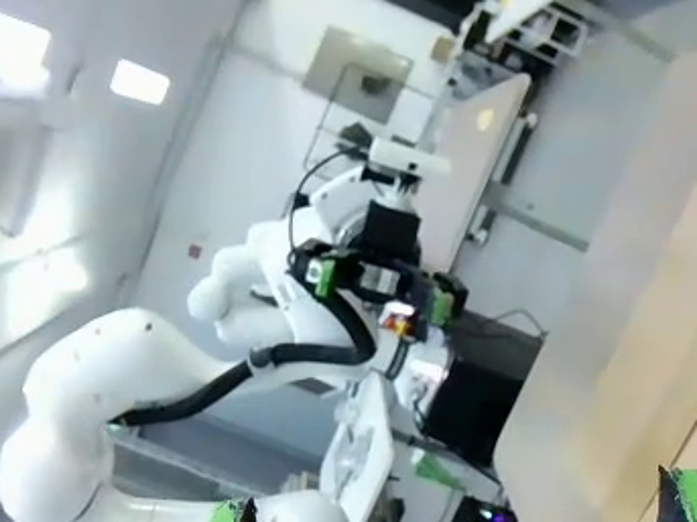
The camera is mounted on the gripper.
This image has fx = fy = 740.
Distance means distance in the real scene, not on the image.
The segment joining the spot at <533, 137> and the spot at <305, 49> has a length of 1.99 metres.
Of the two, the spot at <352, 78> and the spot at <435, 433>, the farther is the spot at <352, 78>.
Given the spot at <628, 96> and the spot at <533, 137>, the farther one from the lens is the spot at <533, 137>.
